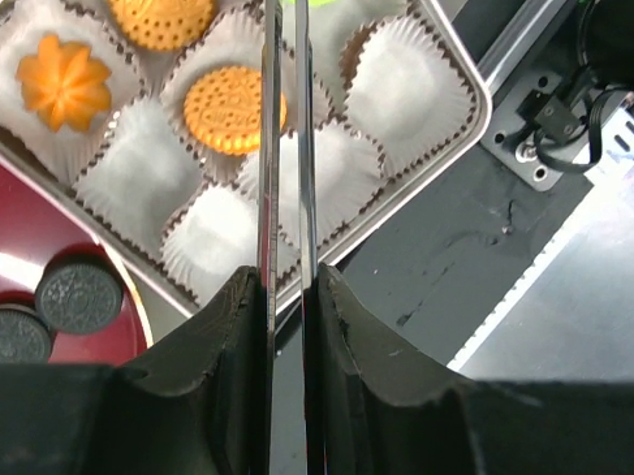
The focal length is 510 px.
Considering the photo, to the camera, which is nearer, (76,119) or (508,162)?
(76,119)

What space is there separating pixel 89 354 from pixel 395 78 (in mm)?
238

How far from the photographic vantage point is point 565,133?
0.31m

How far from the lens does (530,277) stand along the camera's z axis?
14.42 inches

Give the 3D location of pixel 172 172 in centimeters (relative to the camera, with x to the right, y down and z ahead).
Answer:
(-7.5, -3.4, 25.8)

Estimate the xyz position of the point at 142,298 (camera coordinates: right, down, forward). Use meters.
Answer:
(-0.102, 0.036, 0.293)

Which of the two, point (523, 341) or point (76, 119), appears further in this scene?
point (523, 341)

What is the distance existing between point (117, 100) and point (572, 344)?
1.205 feet

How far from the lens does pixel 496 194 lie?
0.33 meters

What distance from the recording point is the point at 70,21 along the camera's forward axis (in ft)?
0.72

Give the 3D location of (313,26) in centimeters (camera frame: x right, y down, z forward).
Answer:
(-0.2, -10.5, 24.9)

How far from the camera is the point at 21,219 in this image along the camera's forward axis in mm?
257

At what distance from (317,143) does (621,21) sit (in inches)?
6.74

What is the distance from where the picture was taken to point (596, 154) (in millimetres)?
316

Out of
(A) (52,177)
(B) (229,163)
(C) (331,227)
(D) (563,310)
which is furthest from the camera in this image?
(D) (563,310)

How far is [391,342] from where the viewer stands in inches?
3.62

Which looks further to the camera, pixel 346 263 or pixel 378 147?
pixel 346 263

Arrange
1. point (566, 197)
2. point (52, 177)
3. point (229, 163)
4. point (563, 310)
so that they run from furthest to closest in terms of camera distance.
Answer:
point (563, 310) > point (566, 197) > point (229, 163) > point (52, 177)

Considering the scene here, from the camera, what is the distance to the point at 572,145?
0.32 metres

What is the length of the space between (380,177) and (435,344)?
14.8cm

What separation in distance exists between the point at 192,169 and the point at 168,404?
0.21 m

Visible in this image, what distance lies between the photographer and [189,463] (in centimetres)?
6.1

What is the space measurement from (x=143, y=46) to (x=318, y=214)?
12.3cm
